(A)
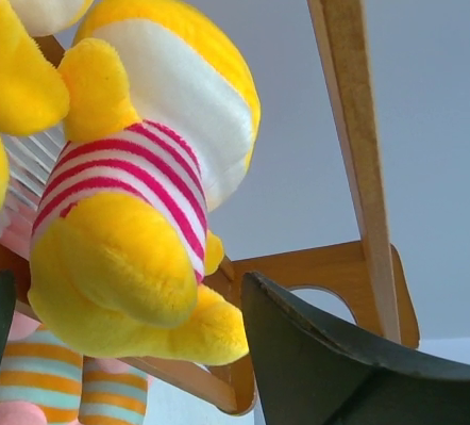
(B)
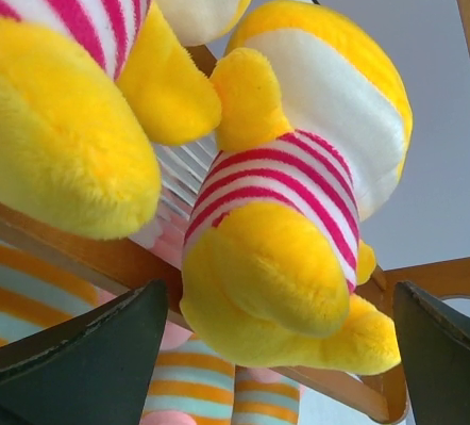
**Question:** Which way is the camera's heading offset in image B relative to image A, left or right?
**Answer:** Left

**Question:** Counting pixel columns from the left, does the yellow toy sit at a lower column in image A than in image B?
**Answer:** Yes

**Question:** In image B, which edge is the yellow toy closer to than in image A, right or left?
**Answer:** Right

